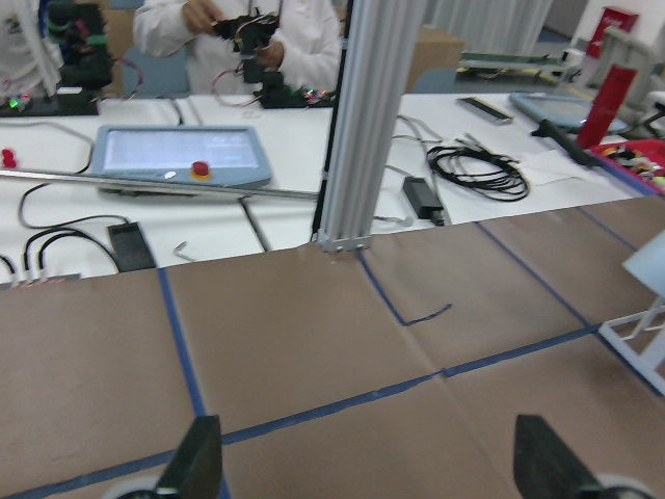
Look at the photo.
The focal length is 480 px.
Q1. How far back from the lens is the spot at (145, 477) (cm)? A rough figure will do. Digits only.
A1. 38

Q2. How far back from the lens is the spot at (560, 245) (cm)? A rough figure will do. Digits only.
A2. 75

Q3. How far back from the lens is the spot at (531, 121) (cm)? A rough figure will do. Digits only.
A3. 139

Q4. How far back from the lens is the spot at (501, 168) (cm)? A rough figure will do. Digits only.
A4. 110

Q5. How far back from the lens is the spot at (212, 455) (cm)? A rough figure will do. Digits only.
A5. 13

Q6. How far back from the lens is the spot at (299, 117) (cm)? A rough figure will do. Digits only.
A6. 116

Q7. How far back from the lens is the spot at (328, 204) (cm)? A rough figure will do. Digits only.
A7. 60

